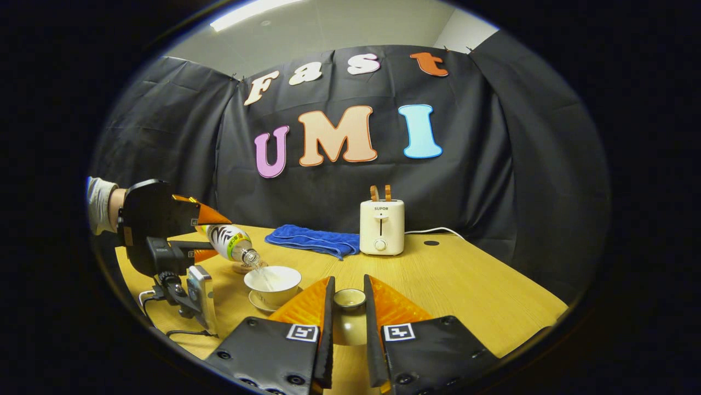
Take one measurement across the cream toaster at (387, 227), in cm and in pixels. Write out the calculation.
Physical size ≈ 12.9 cm
Edge pixels: (360, 227), (404, 227)
Size in pixels = 404 - 360 = 44 px
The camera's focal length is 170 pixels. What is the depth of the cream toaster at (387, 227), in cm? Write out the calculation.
Depth = focal length × physical size / size in pixels = 170 × 12.9 / 44 = 49.8 cm
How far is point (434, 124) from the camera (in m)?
0.68
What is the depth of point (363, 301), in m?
0.11
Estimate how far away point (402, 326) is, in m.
0.06
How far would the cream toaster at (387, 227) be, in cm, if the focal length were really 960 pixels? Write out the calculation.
Depth = focal length × physical size / size in pixels = 960 × 12.9 / 44 = 281.5 cm
